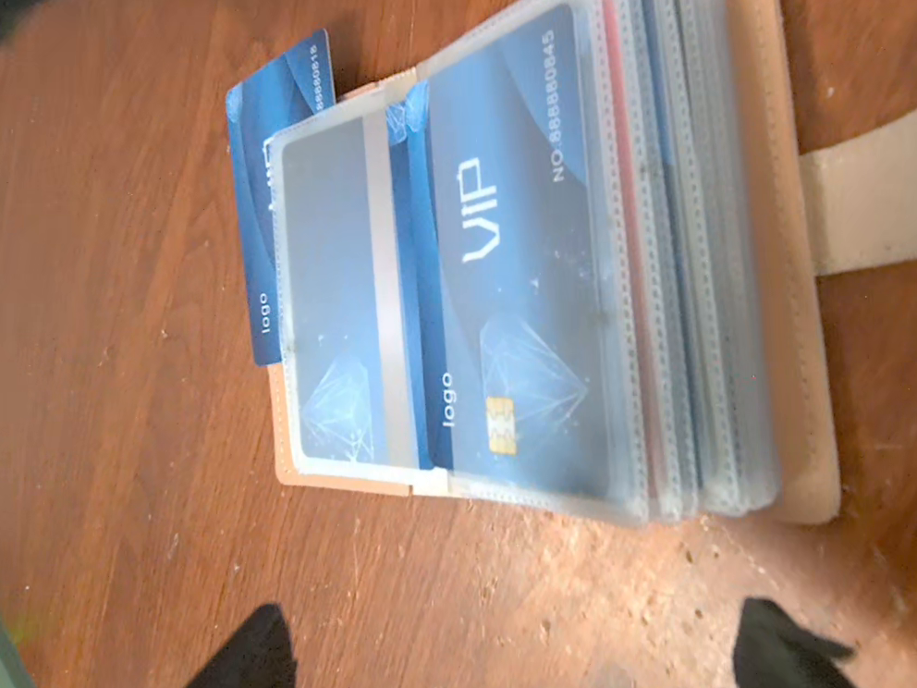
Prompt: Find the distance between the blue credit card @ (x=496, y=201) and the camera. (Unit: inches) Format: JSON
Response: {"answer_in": 4.9}

